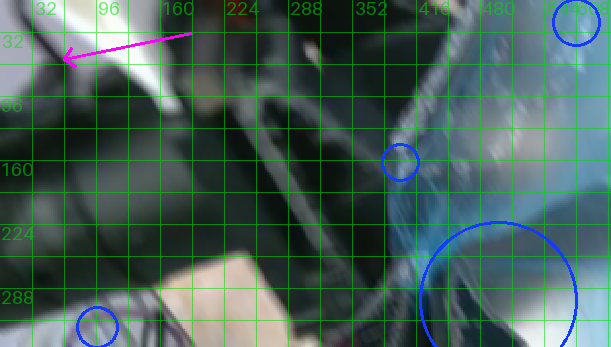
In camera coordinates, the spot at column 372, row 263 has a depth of 17.7 centimetres.
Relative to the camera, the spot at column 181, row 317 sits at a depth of 72.1 centimetres.
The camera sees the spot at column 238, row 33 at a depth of 16.9 centimetres.
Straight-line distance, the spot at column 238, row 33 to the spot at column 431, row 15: 7.8 centimetres.
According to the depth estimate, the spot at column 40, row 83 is 21.2 centimetres from the camera.
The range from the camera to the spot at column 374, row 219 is 17.0 centimetres.
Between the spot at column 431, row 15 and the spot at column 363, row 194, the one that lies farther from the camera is the spot at column 431, row 15.
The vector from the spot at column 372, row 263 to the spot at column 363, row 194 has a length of 2.0 centimetres.
